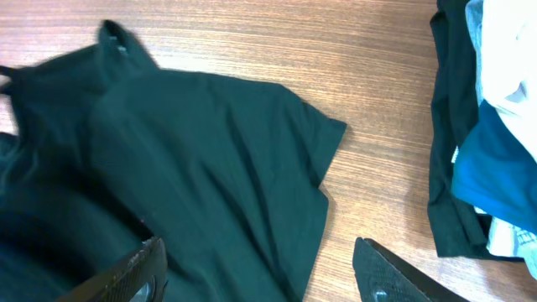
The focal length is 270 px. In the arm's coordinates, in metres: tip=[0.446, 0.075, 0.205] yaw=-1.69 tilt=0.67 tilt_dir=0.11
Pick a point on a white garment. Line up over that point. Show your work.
White garment: at (509, 15)
Where the gripper would land: (301, 223)
Gap right in the image ≈ 0.151 m
Gap up in the image ≈ 0.143 m
Image right, in the arm's axes = (cos(yaw), sin(yaw)) = (cos(-1.69), sin(-1.69)) = (-0.119, -0.993)
Image up, in the arm's axes = (-sin(yaw), cos(yaw)) = (0.993, -0.119)
Move = gap right · image right + gap up · image up = 0.151 · (-0.119, -0.993) + 0.143 · (0.993, -0.119) = (0.124, -0.167) m
New position = tip + move = (0.446, 0.075) + (0.124, -0.167) = (0.570, -0.092) m
Length of the move = √(0.124² + (-0.167)²) = 0.208 m
Already lined up (within 0.02 m)? 0.208 ≥ 0.02, so no
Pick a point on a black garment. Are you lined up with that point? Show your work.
Black garment: at (459, 226)
Where the gripper would land: (301, 223)
Gap right in the image ≈ 0.143 m
Gap up in the image ≈ 0.000 m
Image right, in the arm's axes = (cos(yaw), sin(yaw)) = (cos(-1.69), sin(-1.69)) = (-0.119, -0.993)
Image up, in the arm's axes = (-sin(yaw), cos(yaw)) = (0.993, -0.119)
Move = gap right · image right + gap up · image up = 0.143 · (-0.119, -0.993) + 0.000 · (0.993, -0.119) = (-0.017, -0.142) m
New position = tip + move = (0.446, 0.075) + (-0.017, -0.142) = (0.429, -0.067) m
Length of the move = √((-0.017)² + (-0.142)²) = 0.143 m
Lined up (within 0.02 m)? 0.143 ≥ 0.02, so no
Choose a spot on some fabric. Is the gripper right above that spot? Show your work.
Fabric: at (181, 156)
Where the gripper would land: (301, 223)
Gap right in the image ≈ -0.147 m
Gap up in the image ≈ 0.079 m
Image right, in the arm's axes = (cos(yaw), sin(yaw)) = (cos(-1.69), sin(-1.69)) = (-0.119, -0.993)
Image up, in the arm's axes = (-sin(yaw), cos(yaw)) = (0.993, -0.119)
Move = gap right · image right + gap up · image up = -0.147 · (-0.119, -0.993) + 0.079 · (0.993, -0.119) = (0.096, 0.137) m
New position = tip + move = (0.446, 0.075) + (0.096, 0.137) = (0.542, 0.212) m
Length of the move = √(0.096² + 0.137²) = 0.167 m
Lined up (within 0.02 m)? 0.167 ≥ 0.02, so no
